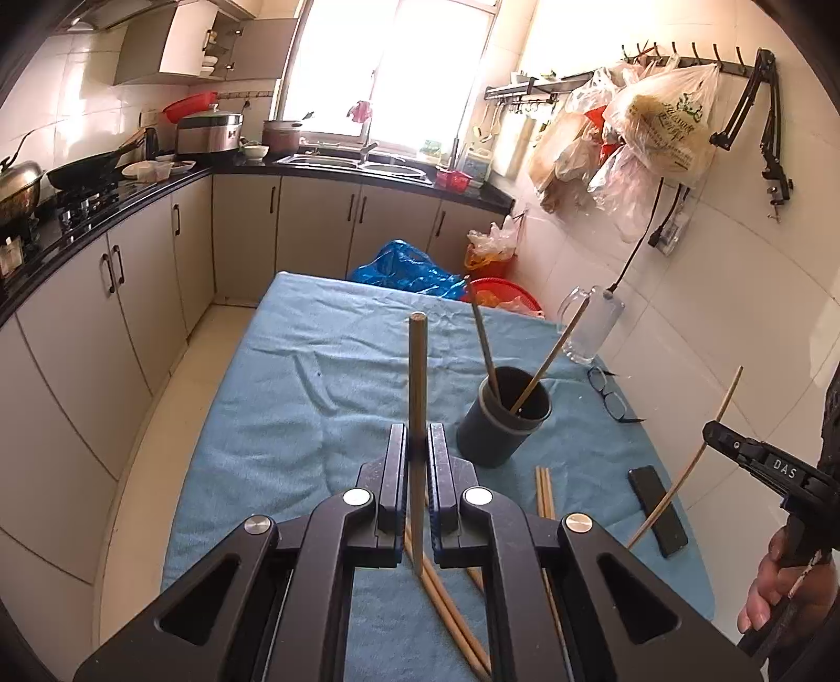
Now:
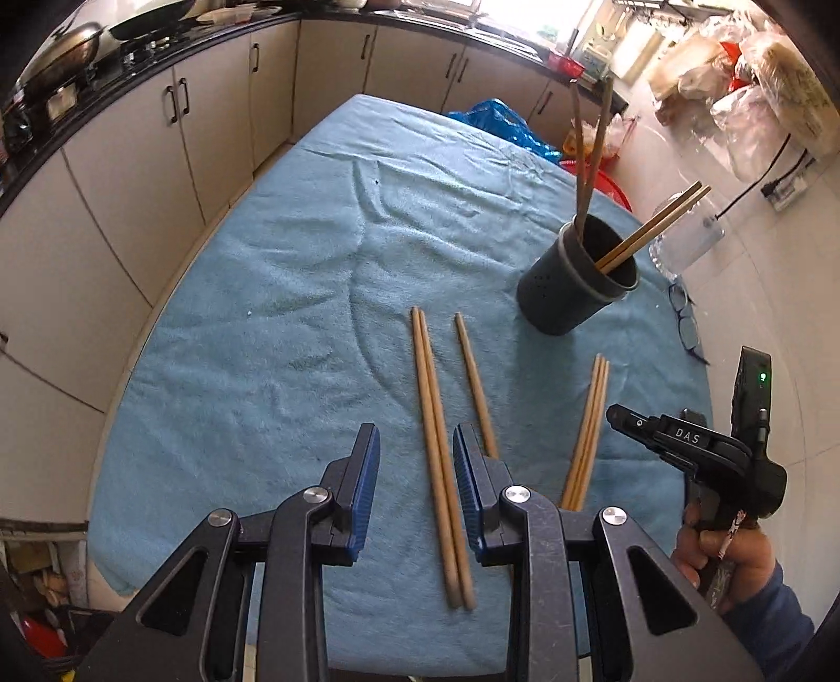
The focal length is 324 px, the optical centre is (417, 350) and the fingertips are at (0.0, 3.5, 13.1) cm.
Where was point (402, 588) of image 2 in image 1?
out of view
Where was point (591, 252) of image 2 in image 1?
[506, 404]
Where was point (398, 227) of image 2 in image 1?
[348, 416]
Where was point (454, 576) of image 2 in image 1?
[479, 666]
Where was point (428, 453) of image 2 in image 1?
[425, 587]
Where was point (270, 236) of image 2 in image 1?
[247, 443]
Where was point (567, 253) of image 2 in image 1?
[488, 409]
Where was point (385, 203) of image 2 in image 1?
[331, 395]
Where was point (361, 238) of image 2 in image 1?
[322, 433]
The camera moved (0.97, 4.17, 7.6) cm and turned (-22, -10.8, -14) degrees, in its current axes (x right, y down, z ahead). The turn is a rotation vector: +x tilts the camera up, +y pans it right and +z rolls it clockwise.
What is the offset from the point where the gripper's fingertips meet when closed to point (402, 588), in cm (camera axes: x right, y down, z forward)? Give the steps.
Same point in image 1: out of view, so can't triangulate
Depth ≈ 17.5 cm
Right of the camera ≈ -1.0 cm
Down from the camera ≈ 16.1 cm
From the fingertips = (right, down, depth) − fingertips = (-1.0, 16.1, 17.5) − (0.0, 3.5, 13.1) = (-1.0, 12.6, 4.4) cm
Would the fingertips close on that exact spot? no
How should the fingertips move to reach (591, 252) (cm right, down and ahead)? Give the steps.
Same point in image 1: (506, 404)
Lens distortion: too large to triangulate
Depth ≈ 26.6 cm
Right of the camera ≈ 16.6 cm
Down from the camera ≈ -9.3 cm
From the fingertips = (right, down, depth) − fingertips = (16.6, -9.3, 26.6) − (0.0, 3.5, 13.1) = (16.6, -12.8, 13.5) cm
Would the fingertips close on that exact spot? no
